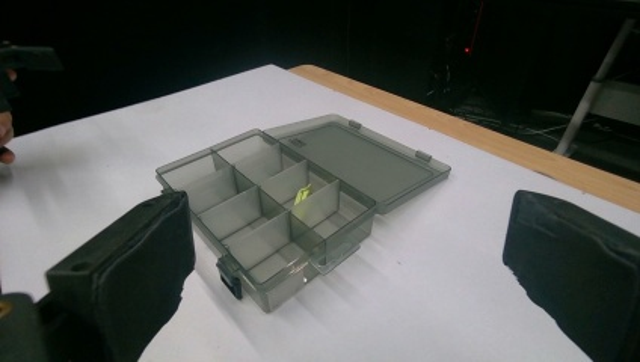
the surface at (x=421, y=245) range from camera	311 millimeters
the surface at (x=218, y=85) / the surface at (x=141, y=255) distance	617 millimeters
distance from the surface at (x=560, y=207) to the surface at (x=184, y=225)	89 millimeters
